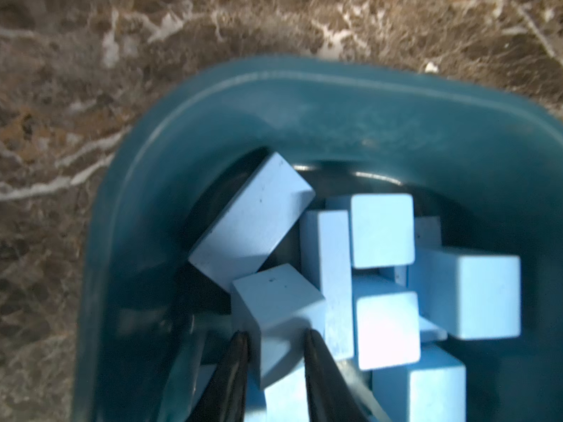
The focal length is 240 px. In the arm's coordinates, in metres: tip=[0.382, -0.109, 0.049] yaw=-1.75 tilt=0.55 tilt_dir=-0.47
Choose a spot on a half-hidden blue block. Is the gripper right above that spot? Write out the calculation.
Half-hidden blue block: at (276, 293)
Spot straight below the gripper: (272, 340)
Error right in the picture ≈ 0.002 m
Error up in the picture ≈ 0.017 m
Picture right, in the arm's axes = (cos(yaw), sin(yaw)) = (cos(-1.75), sin(-1.75)) = (-0.178, -0.984)
Picture up, in the arm's axes = (-sin(yaw), cos(yaw)) = (0.984, -0.178)
Move = error right · picture right + error up · picture up = 0.002 · (-0.178, -0.984) + 0.017 · (0.984, -0.178) = (0.016, -0.005) m
Target = tip + move = (0.382, -0.109) + (0.016, -0.005) = (0.398, -0.114) m
Distance to move = √(0.016² + (-0.005)²) = 0.017 m
Lined up (within 0.02 m)? 0.017 < 0.02, so yes
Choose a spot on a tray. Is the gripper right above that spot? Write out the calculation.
Tray: at (306, 110)
Spot straight below the gripper: (272, 340)
Error right in the picture ≈ 0.009 m
Error up in the picture ≈ 0.080 m
Picture right, in the arm's axes = (cos(yaw), sin(yaw)) = (cos(-1.75), sin(-1.75)) = (-0.178, -0.984)
Picture up, in the arm's axes = (-sin(yaw), cos(yaw)) = (0.984, -0.178)
Move = error right · picture right + error up · picture up = 0.009 · (-0.178, -0.984) + 0.080 · (0.984, -0.178) = (0.077, -0.023) m
Target = tip + move = (0.382, -0.109) + (0.077, -0.023) = (0.459, -0.132) m
Distance to move = √(0.077² + (-0.023)²) = 0.080 m
Lined up (within 0.02 m)? 0.080 ≥ 0.02, so no
